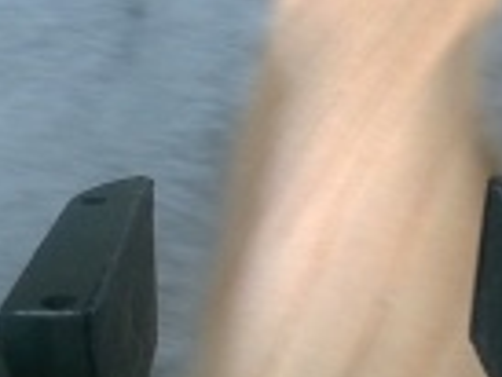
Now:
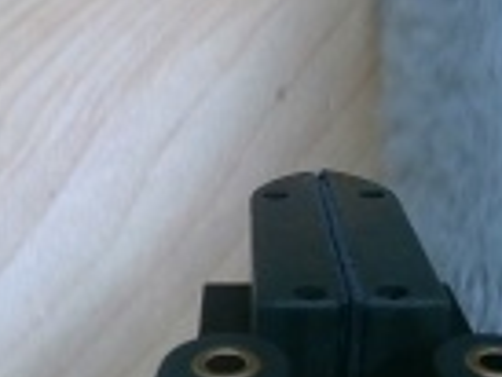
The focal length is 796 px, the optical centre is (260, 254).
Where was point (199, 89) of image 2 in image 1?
[283, 316]
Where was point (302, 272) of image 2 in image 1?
on the gripper
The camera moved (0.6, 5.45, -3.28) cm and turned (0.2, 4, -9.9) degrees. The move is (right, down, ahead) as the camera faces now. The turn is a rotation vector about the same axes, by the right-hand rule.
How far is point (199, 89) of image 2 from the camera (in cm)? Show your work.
In image 1: (283, 316)
Lens distortion: small
Corrected for the turn = (283, 316) rotated by (-0.2, -4, 9.9) degrees = (216, 317)
Parallax in y = 317 - 89 = 228 px
Pixels from centre = 317 - 254 = 63 px
Depth = (focal length · move down - pixels from centre · move ahead) / parallax = (796 · 5.45 - 63 · (-3.28)) / 228 = (4338.2 - (-206.64)) / 228 = 4544.84 / 228 = 19.9 cm
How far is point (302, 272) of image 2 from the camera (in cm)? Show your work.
In image 1: it moves with the camera, so can't triangulate
Depth ≈ 9.2 cm
